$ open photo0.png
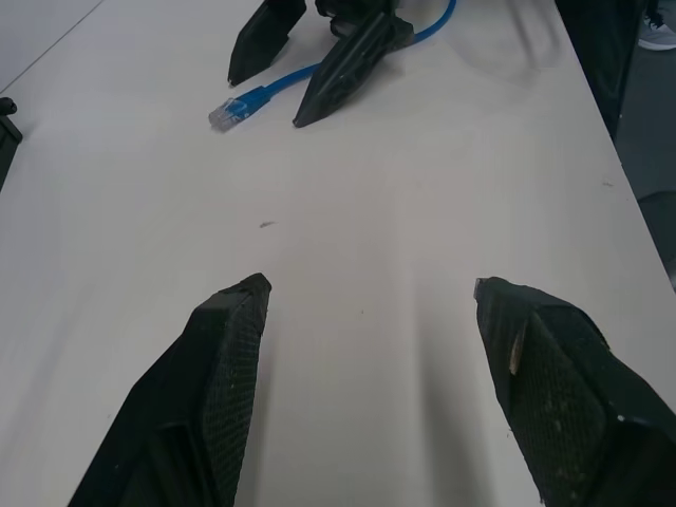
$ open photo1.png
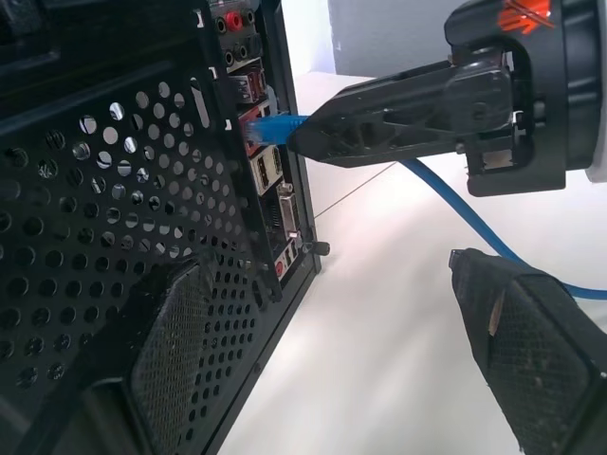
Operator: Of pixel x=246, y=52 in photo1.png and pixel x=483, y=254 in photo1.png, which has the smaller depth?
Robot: Pixel x=483, y=254 in photo1.png
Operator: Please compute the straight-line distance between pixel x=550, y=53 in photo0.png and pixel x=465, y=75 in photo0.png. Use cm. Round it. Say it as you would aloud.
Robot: Six centimetres
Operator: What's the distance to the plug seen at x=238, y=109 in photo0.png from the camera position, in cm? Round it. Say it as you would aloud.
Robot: Twenty-three centimetres
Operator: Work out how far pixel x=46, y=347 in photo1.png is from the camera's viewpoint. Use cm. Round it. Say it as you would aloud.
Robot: Ten centimetres
